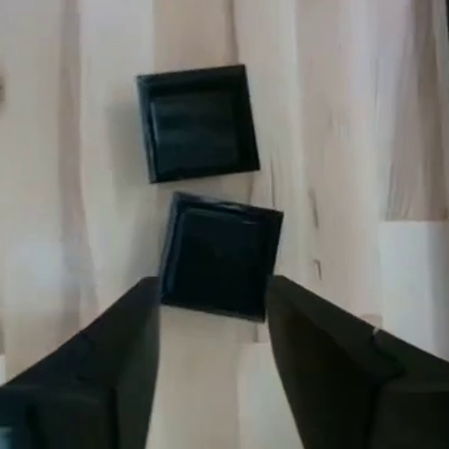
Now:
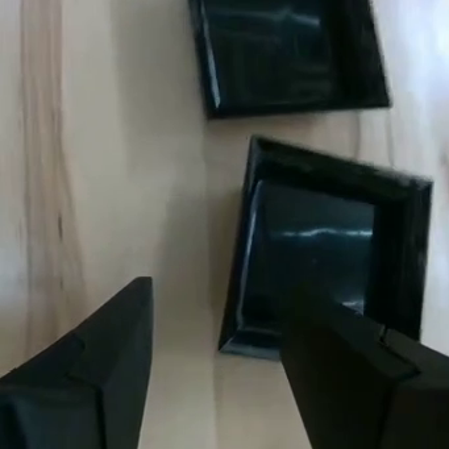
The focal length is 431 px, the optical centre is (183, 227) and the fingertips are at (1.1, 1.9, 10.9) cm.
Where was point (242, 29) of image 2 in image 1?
[174, 128]
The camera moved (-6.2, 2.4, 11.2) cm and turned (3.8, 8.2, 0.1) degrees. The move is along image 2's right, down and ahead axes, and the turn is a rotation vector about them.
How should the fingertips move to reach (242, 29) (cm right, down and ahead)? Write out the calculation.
In image 1: (174, 128)
Lens distortion: small
With the camera's turn undone = (174, 128) rotated by (-3.8, -8.2, -0.1) degrees = (112, 157)
Shift in x = 112 - 242 = -130 px
Pixels from centre = 112 - 183 = -71 px
Depth = (focal length × move right - pixels from centre × move ahead) / shift = (431 × (-6.2) - (-71) × 11.2) / (-130) = (-2672.2 - (-795.2)) / (-130) = -1877 / (-130) = 14.4 cm
Right of the camera = (x - centre x) × depth / focal length = (242 - 183) × 14.4 / 431 = 2.0 cm
Down from the camera = (y - centre y) × depth / focal length = (29 - 227) × 14.4 / 431 = -6.6 cm
Offset = (right, down, depth) - fingertips = (2.0, -6.6, 14.4) - (1.1, 1.9, 10.9) = (0.9, -8.5, 3.5) cm
Would closing now pinch that exact spot? no
